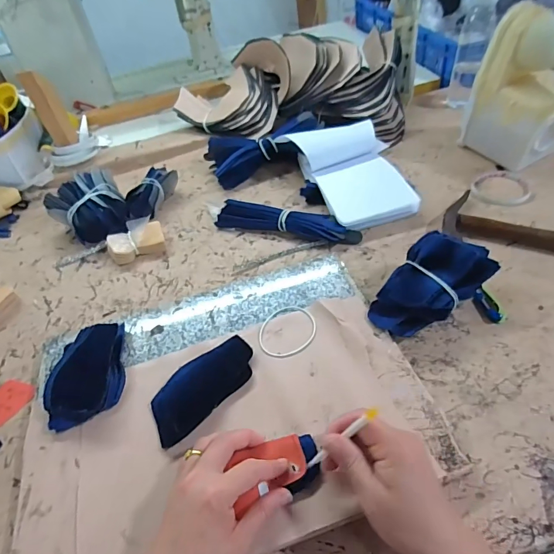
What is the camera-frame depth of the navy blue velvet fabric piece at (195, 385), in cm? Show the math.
Edges: (157, 429), (249, 345)
Real span parallel to the image plane ≈ 13.3 cm
Span in pixels = √((249 - 157)² + (429 - 345)²) = 125 px
Focal length ≈ 390 px
Distance from the camera = focal length · real span / span in pixels = 390 · 13.3 / 125 = 41.5 cm
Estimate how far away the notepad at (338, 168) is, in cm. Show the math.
Edges: (275, 139), (419, 208)
Real span parallel to the image plane ≈ 26.1 cm
Span in pixels = √((419 - 275)² + (208 - 139)²) = 160 px
Distance from the camera = focal length · real span / span in pixels = 390 · 26.1 / 160 = 63.6 cm
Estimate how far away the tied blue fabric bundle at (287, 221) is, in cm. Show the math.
Edges: (211, 212), (361, 234)
Real span parallel to the image plane ≈ 23.5 cm
Span in pixels = √((361 - 211)² + (234 - 212)²) = 152 px
Distance from the camera = focal length · real span / span in pixels = 390 · 23.5 / 152 = 60.3 cm
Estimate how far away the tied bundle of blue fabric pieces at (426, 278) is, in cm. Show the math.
Edges: (468, 242), (389, 334)
Real span parallel to the image plane ≈ 14.4 cm
Span in pixels = √((468 - 389)² + (334 - 242)²) = 121 px
Distance from the camera = focal length · real span / span in pixels = 390 · 14.4 / 121 = 46.4 cm
